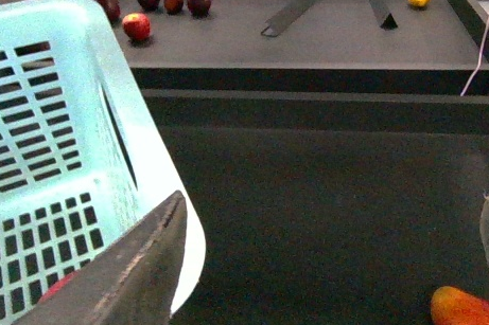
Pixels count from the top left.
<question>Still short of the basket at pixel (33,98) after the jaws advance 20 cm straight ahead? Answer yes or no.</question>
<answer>Yes</answer>
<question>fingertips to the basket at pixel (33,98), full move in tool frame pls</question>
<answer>The gripper should go 0.242 m to the left, 0.103 m down and 0.249 m forward.</answer>
